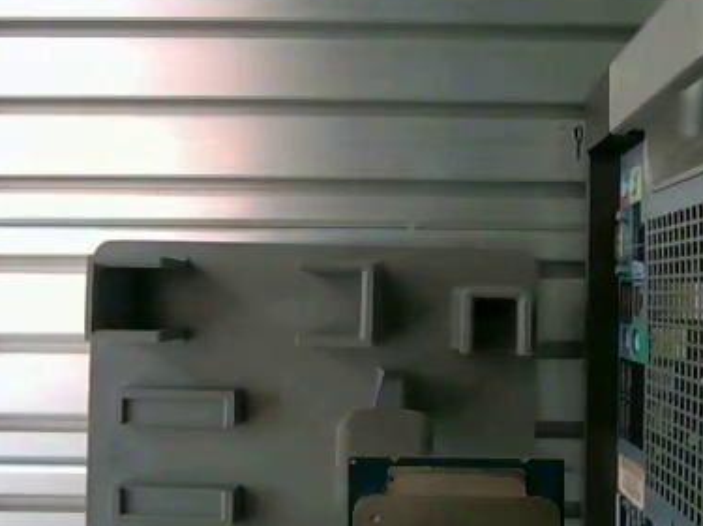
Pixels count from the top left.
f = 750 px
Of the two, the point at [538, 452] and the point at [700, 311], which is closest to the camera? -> The point at [700, 311].
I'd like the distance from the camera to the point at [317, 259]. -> About 367 mm.
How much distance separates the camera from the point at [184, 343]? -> About 369 mm.
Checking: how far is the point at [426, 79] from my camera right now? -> About 373 mm.
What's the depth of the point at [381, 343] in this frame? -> About 362 mm.
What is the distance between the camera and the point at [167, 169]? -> About 382 mm.
